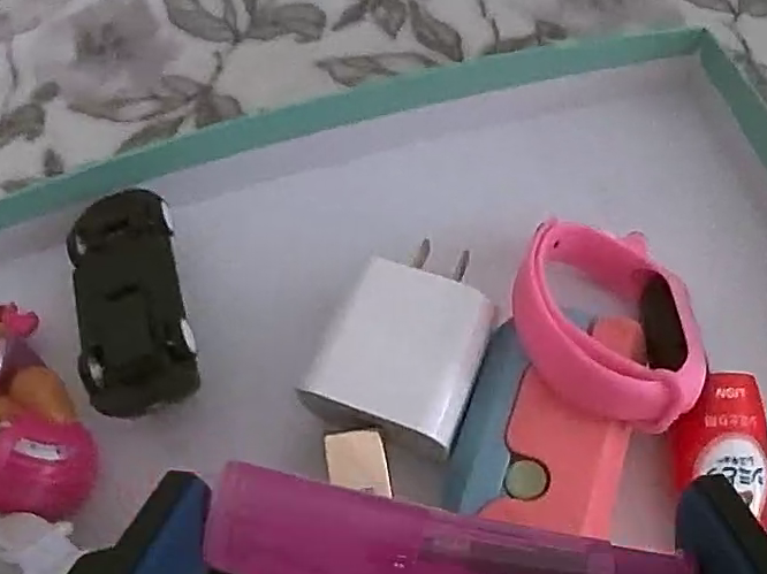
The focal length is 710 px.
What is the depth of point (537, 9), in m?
0.279
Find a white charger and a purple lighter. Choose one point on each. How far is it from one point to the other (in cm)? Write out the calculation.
White charger: pixel (402, 347), depth ≈ 18.1 cm
Purple lighter: pixel (440, 571), depth ≈ 10.3 cm
Gap across the image ≈ 3.0 cm
Depth gap = 18.1 − 10.3 = 7.8 cm
Total distance = √(gap across the image² + depth gap²) = √(3.0² + 7.8²) = 8.4 cm
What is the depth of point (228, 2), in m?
0.288
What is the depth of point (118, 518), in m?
0.189
